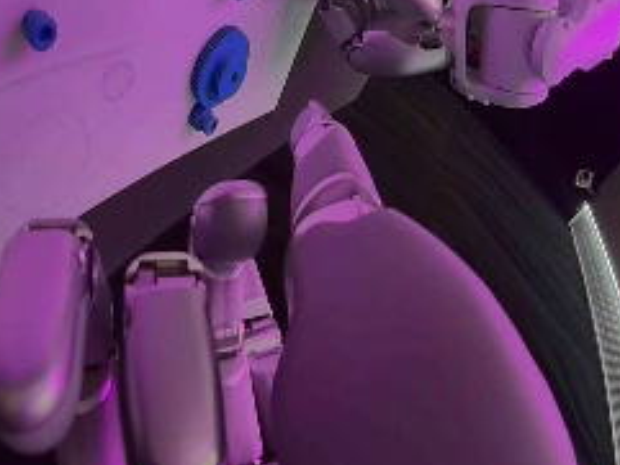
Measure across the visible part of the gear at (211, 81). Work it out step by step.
Real size ≈ 7.6 cm
Edge pixels: (188, 121), (241, 33)
Apparent size = sqrt((241 - 188)^2 + (121 - 33)^2) = 103 px
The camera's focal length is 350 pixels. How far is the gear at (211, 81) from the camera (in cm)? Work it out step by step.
Depth = focal length * real size / apparent size = 350 * 7.6 / 103 = 25.8 cm
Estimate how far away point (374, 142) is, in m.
1.560
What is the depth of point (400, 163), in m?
1.583
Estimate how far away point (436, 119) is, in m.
2.091
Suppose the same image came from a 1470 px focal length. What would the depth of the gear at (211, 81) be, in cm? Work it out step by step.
Depth = focal length * real size / apparent size = 1470 * 7.6 / 103 = 108.5 cm
